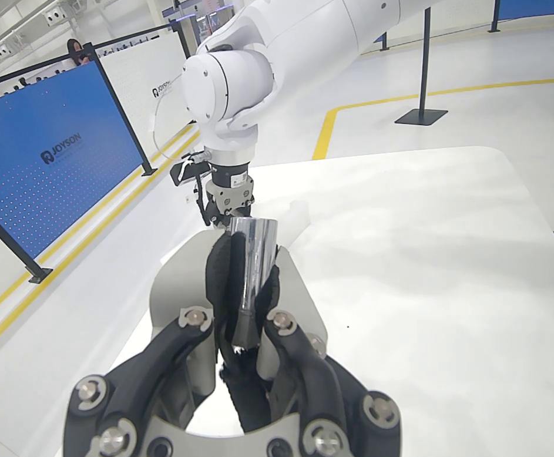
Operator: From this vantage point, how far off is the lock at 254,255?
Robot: about 109 millimetres
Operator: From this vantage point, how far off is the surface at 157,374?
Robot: about 68 millimetres
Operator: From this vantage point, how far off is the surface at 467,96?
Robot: about 2615 millimetres
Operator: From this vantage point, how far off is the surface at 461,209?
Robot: about 522 millimetres
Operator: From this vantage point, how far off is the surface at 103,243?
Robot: about 1865 millimetres
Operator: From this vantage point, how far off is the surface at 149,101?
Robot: about 2863 millimetres
